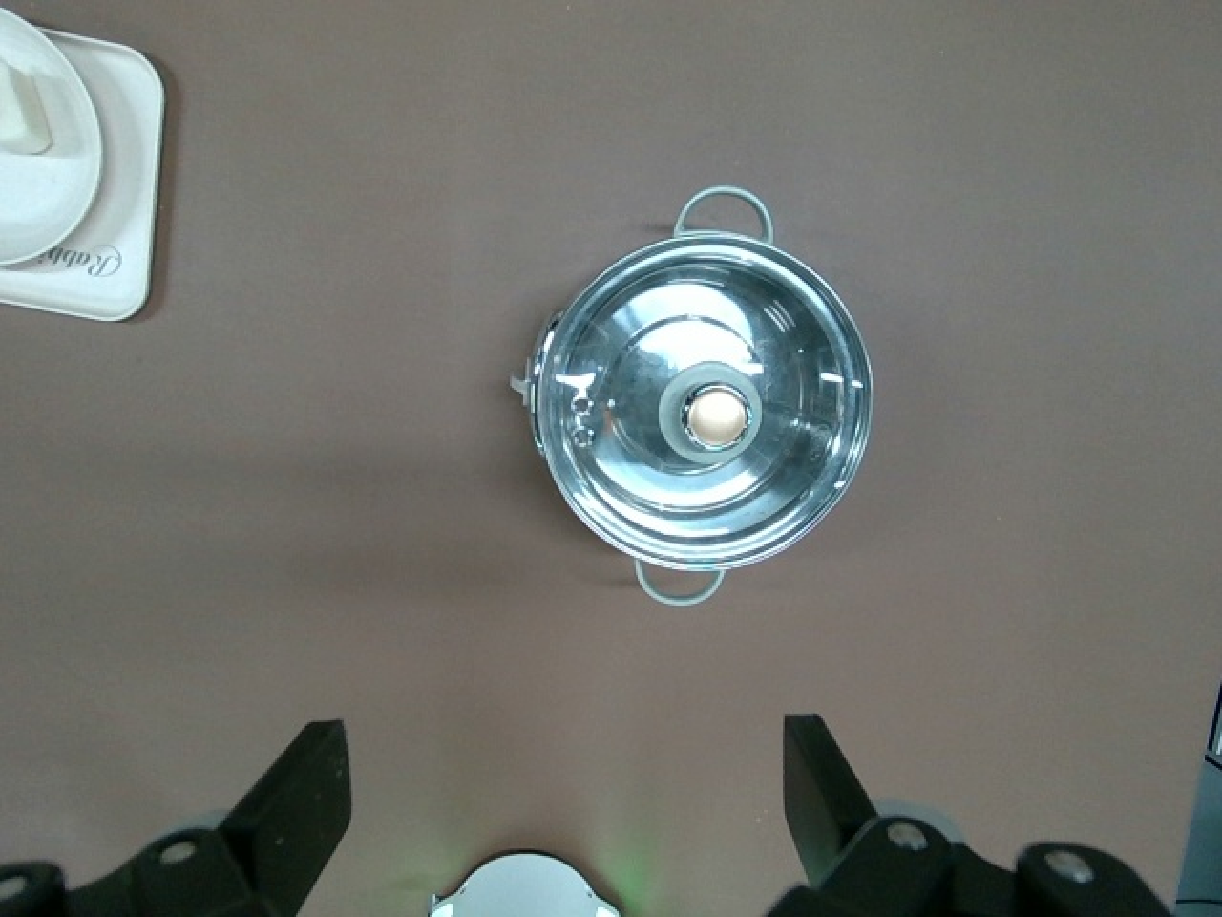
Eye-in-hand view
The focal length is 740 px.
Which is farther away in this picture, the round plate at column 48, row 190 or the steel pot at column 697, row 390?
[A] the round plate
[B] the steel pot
A

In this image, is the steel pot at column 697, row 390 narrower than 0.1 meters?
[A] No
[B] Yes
A

